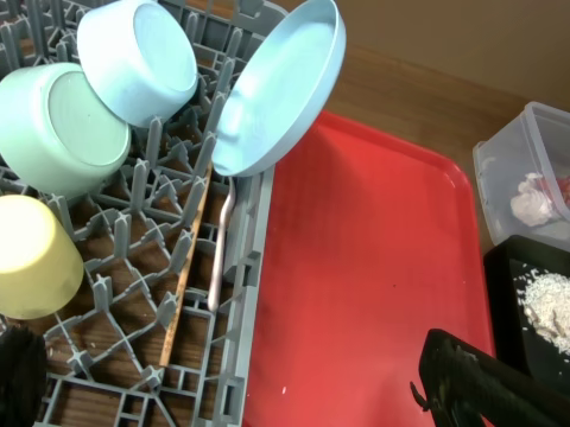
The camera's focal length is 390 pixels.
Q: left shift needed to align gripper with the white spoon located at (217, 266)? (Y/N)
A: Y
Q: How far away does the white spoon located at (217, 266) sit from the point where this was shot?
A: The depth is 368mm.
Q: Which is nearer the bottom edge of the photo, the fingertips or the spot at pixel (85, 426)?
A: The spot at pixel (85, 426) is nearer the bottom of the photo than the fingertips.
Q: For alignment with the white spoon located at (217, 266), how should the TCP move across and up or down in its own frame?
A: You'd move 15mm left and 134mm down.
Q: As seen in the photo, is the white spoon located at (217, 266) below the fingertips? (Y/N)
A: N.
